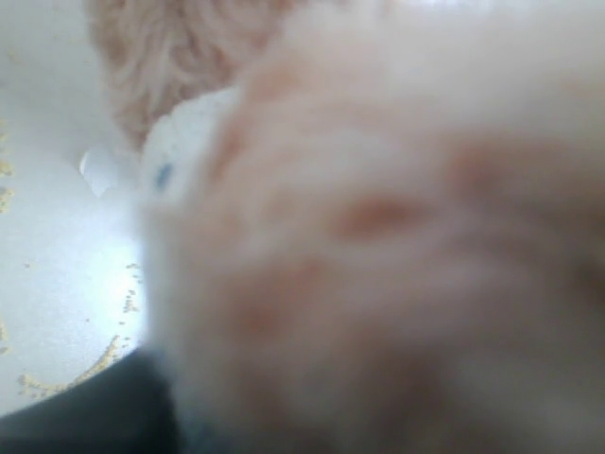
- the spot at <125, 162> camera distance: 9.1 in
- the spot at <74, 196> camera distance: 8.0 in
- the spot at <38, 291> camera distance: 7.3 in
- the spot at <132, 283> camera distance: 9.4 in
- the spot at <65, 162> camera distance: 7.8 in
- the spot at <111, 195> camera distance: 8.8 in
